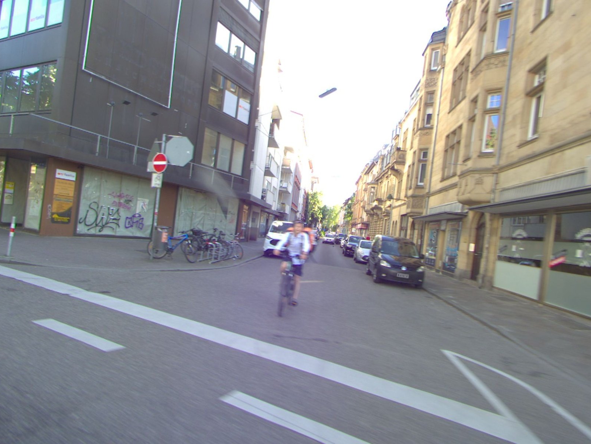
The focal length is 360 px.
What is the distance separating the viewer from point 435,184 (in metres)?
22.7

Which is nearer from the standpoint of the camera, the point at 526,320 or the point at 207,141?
the point at 526,320

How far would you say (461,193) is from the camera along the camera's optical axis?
51.7 ft

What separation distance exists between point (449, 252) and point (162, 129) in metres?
15.3

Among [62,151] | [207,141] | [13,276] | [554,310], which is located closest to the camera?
[13,276]

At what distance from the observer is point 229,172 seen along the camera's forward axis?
855 inches

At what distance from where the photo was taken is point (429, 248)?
22.9m

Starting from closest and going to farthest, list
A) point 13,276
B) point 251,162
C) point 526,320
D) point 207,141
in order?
point 13,276
point 526,320
point 207,141
point 251,162

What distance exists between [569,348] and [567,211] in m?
4.76

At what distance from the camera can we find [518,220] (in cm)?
1421

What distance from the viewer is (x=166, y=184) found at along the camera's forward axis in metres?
17.3

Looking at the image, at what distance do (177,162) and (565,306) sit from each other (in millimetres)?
11718

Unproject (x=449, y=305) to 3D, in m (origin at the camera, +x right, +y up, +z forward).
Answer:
(4.52, -2.34, 10.59)

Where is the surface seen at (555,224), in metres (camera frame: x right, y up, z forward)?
(7.43, -0.06, 10.35)

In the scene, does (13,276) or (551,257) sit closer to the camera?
(13,276)

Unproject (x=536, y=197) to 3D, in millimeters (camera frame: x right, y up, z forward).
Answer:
(7477, 715, 11295)

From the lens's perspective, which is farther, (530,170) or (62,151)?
(62,151)

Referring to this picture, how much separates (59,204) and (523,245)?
16.2 metres

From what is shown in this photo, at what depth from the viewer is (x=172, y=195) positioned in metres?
18.1

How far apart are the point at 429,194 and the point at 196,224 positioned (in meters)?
14.6

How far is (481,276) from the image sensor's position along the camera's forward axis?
1449 cm

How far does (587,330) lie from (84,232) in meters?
16.3

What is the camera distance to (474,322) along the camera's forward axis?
8486 millimetres
